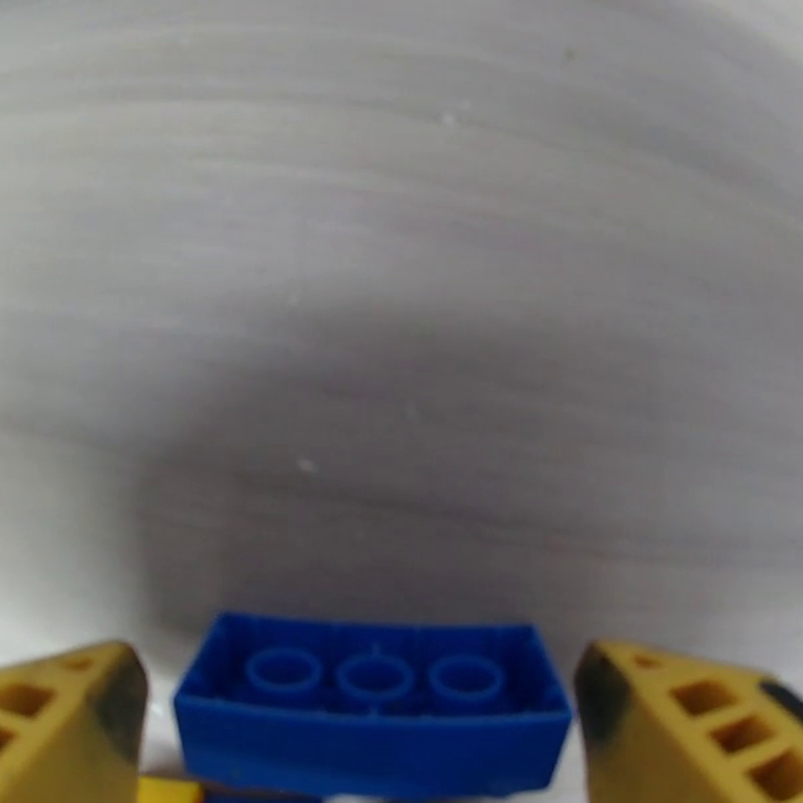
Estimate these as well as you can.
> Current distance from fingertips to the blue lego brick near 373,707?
roughly 1.6 centimetres
